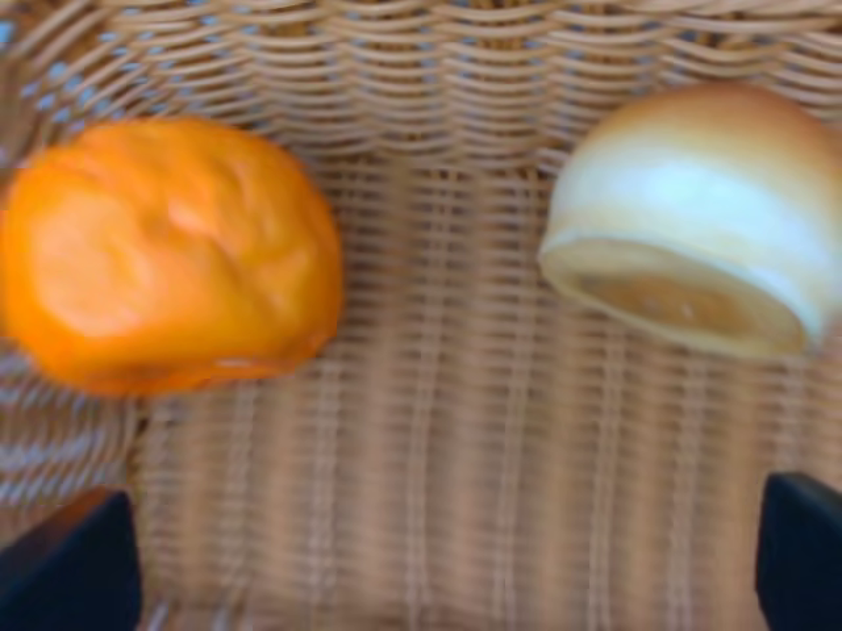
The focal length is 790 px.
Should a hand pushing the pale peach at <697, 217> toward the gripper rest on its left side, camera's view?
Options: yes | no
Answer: no
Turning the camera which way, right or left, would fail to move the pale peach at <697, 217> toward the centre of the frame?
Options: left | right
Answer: left
